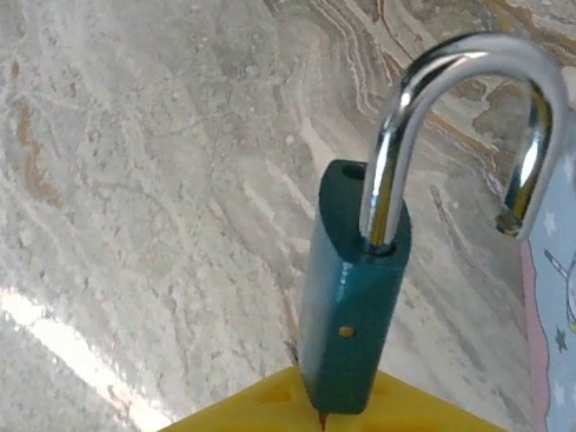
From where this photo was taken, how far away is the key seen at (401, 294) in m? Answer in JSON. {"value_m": null}
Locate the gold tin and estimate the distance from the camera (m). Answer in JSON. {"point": null, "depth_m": null}
At which pixel can you see the worktop, and how far away, in m? Answer in JSON. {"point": [80, 135], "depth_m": 0.168}
At what distance from the camera does the padlock seen at (351, 301) appear in m? Answer in JSON. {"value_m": 0.062}
